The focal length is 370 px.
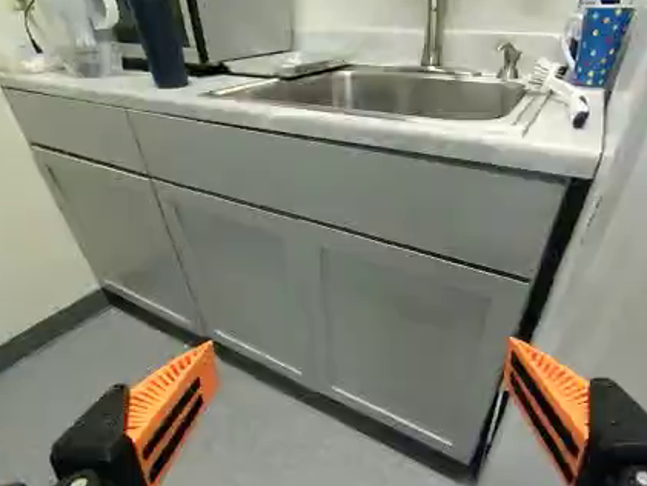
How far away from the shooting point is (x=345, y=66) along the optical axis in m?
1.051

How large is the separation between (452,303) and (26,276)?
1.414 meters

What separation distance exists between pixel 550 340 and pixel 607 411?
1.153ft

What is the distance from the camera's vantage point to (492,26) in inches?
35.61

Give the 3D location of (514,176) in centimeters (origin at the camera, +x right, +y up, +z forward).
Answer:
(25.7, 8.9, 47.7)

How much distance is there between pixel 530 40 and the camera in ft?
2.784

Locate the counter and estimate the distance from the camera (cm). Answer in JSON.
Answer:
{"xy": [314, 128], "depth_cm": 62.1}

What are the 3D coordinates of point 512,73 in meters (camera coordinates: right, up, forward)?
(0.438, 0.392, 0.835)

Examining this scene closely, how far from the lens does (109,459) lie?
0.110m

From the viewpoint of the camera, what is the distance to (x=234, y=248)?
89.5 centimetres

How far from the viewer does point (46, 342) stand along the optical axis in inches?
54.27

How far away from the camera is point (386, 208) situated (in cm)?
61.2

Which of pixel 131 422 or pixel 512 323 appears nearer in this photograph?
pixel 131 422

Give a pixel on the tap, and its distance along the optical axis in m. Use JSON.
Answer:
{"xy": [432, 8], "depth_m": 0.904}

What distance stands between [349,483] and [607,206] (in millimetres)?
865

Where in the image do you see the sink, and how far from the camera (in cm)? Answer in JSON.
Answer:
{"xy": [421, 96], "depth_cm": 91.6}

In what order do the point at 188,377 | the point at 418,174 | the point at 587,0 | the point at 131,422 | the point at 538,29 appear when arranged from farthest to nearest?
the point at 538,29 → the point at 587,0 → the point at 418,174 → the point at 188,377 → the point at 131,422

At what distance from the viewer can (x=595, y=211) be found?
32.6 cm

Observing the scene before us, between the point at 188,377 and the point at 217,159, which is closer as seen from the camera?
the point at 188,377

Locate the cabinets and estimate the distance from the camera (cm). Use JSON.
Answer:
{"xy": [383, 323], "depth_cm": 74.5}

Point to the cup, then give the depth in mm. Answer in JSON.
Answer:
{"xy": [604, 46], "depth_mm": 680}

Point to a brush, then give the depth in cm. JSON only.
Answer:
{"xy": [563, 94], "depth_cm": 61.5}

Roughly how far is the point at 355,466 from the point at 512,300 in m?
0.632
